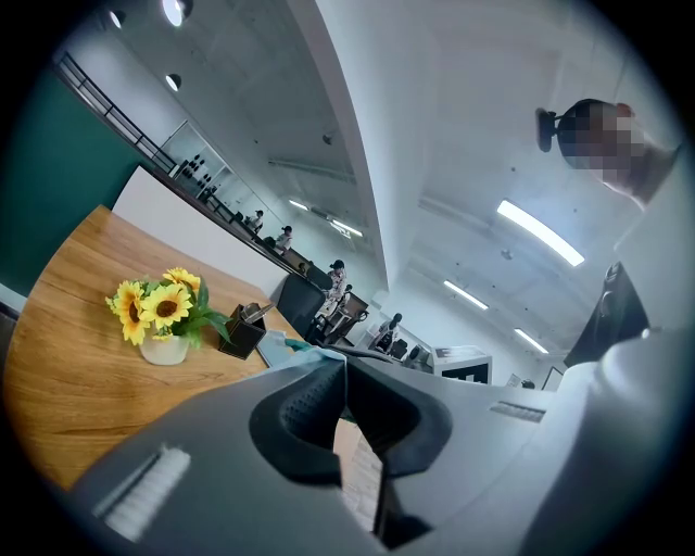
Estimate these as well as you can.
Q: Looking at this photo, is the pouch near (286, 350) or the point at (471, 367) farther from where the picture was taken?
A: The pouch near (286, 350) is the more distant one.
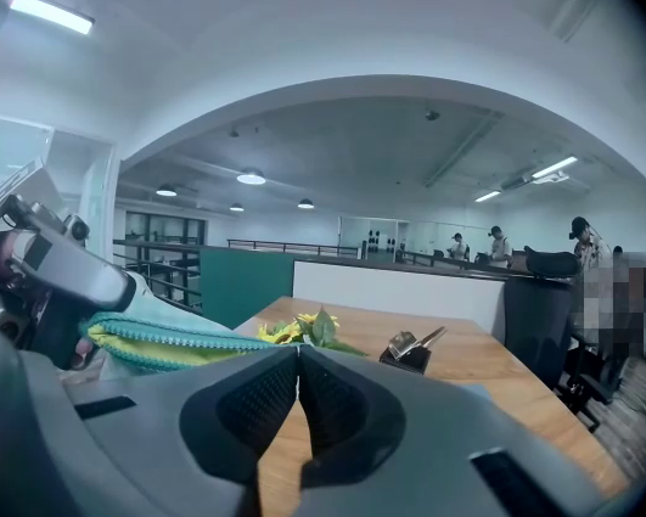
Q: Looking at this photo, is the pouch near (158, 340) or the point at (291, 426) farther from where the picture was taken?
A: The point at (291, 426) is the more distant one.
